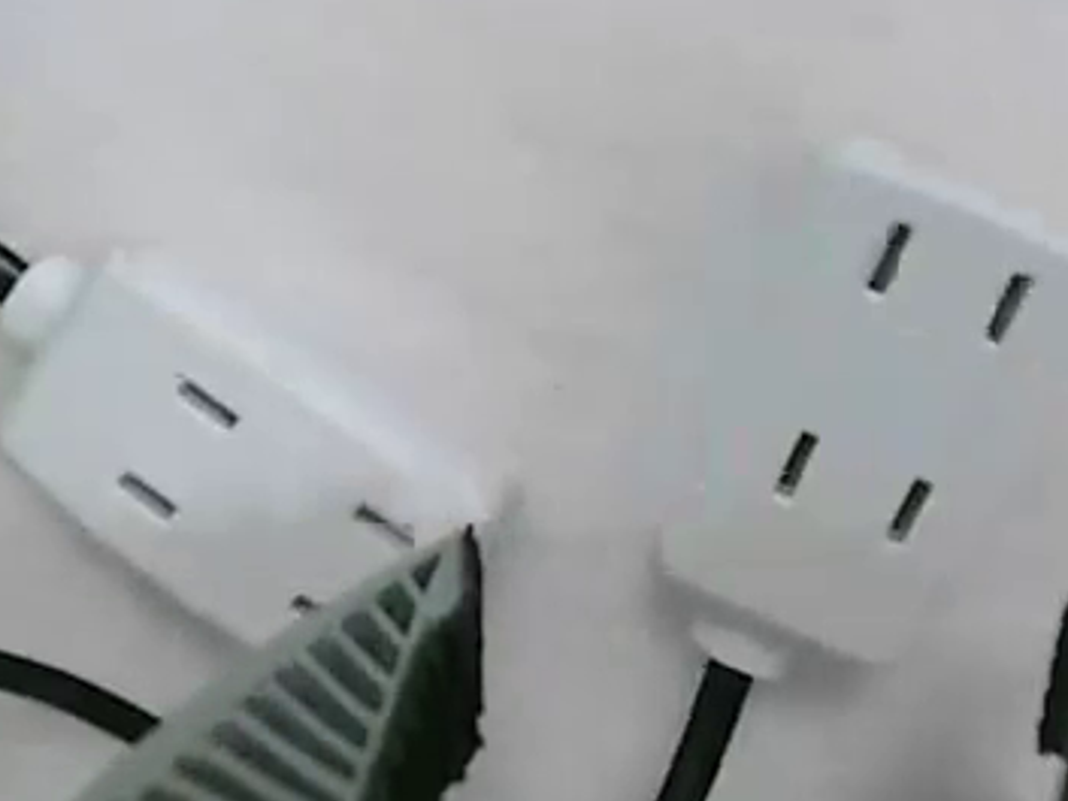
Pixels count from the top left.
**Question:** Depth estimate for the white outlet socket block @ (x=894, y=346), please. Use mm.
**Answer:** 132 mm

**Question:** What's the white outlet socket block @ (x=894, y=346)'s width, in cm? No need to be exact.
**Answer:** 4 cm

